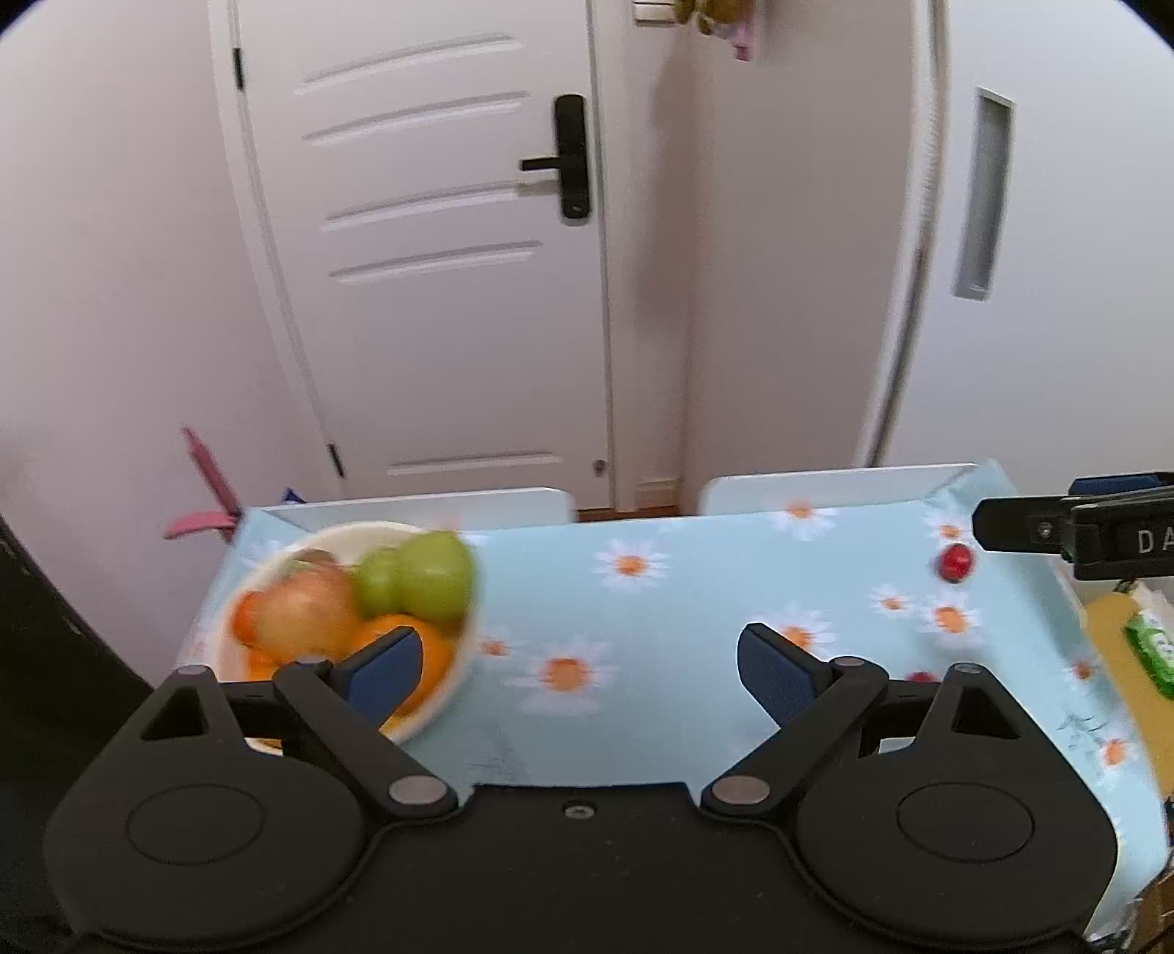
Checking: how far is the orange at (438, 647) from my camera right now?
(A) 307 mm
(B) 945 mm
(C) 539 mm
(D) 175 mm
(A)
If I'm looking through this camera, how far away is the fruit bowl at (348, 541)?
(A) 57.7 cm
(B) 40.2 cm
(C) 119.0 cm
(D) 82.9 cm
(B)
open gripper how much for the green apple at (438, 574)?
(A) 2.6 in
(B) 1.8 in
(B)
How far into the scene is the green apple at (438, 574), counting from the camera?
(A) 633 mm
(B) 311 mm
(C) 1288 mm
(B)
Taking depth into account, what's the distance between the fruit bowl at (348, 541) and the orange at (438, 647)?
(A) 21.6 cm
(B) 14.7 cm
(B)
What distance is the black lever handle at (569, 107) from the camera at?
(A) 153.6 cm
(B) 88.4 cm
(B)
